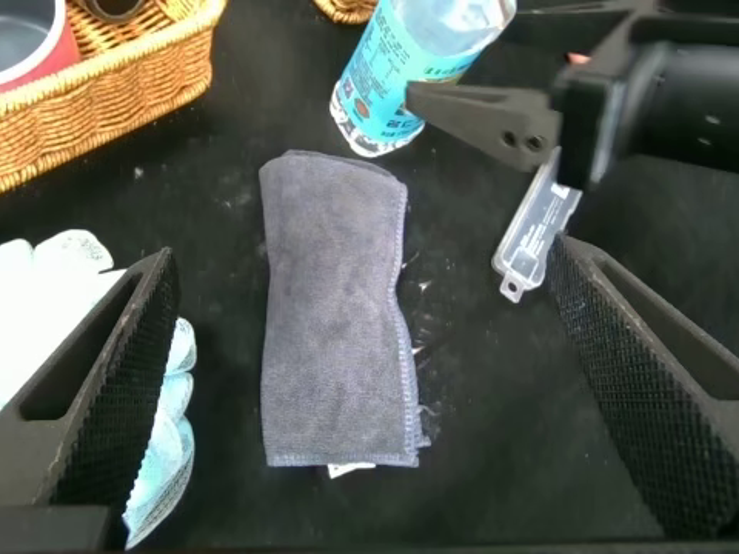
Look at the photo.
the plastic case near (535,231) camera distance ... 0.376 m
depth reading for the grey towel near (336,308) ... 0.279 m
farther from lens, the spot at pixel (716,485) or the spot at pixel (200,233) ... the spot at pixel (200,233)
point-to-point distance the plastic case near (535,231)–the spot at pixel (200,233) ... 0.237 m
